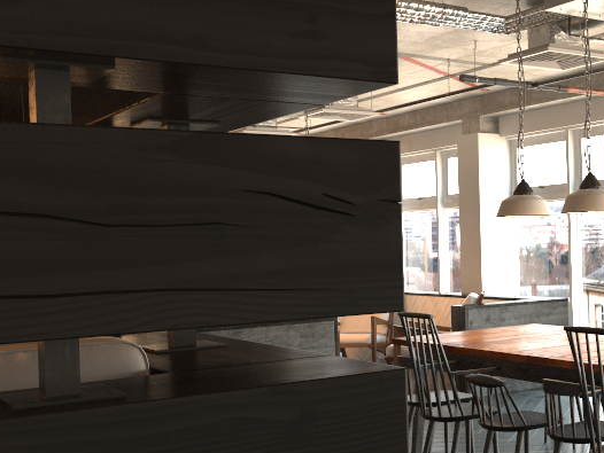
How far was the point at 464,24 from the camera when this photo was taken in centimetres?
658

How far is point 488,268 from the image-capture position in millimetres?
11167

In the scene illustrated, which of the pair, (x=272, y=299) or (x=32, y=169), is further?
(x=272, y=299)

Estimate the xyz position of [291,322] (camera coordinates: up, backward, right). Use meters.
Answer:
(-0.75, -7.85, -0.06)

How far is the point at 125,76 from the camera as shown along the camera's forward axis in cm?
165

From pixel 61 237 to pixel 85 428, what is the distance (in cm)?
26

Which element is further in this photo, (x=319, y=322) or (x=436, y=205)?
(x=436, y=205)

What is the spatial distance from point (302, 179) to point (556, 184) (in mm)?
9444

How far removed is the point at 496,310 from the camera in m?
8.61

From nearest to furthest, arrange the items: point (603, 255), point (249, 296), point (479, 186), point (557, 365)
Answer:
1. point (249, 296)
2. point (557, 365)
3. point (603, 255)
4. point (479, 186)

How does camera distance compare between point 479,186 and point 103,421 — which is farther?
point 479,186

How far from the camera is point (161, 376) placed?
176 centimetres

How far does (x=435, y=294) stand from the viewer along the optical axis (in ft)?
35.2

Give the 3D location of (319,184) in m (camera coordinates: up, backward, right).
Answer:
(0.07, -1.60, 0.03)

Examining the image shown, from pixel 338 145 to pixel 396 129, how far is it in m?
11.6

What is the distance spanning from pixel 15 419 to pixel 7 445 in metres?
0.03

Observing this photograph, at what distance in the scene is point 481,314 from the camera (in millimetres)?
8535

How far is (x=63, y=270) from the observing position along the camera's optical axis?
4.78 feet

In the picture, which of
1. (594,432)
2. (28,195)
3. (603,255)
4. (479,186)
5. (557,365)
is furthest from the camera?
(479,186)

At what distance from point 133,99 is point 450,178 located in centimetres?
1094

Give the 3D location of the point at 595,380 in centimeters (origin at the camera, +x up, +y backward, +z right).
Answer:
(-76, -453, 139)

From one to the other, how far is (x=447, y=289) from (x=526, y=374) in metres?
7.73

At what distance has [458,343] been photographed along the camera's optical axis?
5792mm
